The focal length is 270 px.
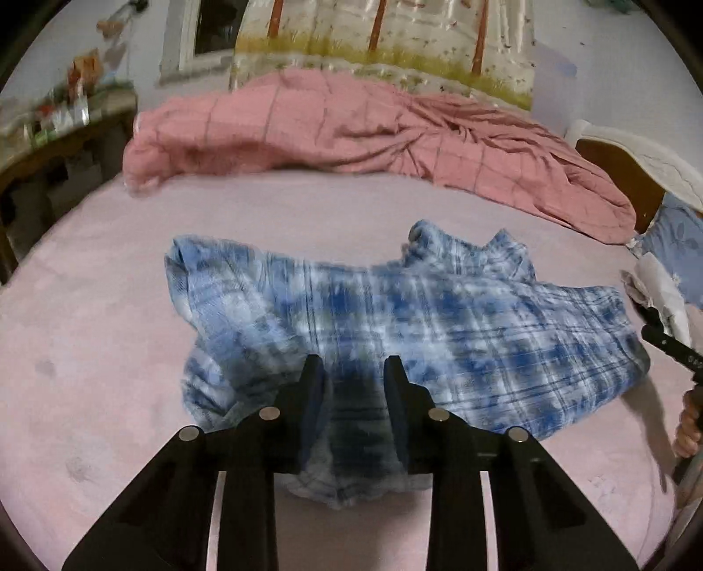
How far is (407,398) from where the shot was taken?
85 mm

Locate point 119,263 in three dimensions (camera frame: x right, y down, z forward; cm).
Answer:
(-29.4, -3.9, 25.1)

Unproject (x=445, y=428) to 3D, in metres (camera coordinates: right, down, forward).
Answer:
(0.027, 0.039, 0.067)

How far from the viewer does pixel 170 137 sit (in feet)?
1.199

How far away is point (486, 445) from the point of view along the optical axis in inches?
2.48

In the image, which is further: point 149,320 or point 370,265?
point 370,265

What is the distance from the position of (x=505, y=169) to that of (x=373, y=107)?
35.5 cm

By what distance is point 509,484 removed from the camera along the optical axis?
0.047 metres

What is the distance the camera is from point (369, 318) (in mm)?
185

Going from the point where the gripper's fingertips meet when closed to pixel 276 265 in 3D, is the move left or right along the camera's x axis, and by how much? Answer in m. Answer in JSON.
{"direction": "left", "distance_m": 0.052}

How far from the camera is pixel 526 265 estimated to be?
29.8 cm

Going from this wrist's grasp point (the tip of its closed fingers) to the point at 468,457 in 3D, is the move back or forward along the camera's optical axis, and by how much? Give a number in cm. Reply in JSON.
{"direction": "back", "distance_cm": 7.5}

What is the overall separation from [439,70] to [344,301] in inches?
45.04

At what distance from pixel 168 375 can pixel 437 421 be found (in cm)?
19.0

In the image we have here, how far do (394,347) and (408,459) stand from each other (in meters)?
0.114

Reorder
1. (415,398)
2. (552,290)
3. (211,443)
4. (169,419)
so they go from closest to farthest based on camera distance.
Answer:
(211,443), (415,398), (169,419), (552,290)

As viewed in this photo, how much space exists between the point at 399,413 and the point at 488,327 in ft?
0.468

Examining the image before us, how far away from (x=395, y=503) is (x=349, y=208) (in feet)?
1.266

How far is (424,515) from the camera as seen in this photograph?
119 millimetres

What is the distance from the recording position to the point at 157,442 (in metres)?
0.126

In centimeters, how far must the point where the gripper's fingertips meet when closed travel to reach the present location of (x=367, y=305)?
6.7

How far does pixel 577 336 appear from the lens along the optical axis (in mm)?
198

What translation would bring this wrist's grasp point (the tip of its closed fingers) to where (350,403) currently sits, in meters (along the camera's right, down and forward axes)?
(0.001, 0.028, 0.015)

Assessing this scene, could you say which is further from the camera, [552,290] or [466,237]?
[466,237]

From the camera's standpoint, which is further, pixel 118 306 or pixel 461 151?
pixel 461 151

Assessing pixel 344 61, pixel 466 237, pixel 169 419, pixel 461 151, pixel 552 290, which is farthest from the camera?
pixel 344 61

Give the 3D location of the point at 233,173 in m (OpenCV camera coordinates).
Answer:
(-0.244, -0.252, 0.493)
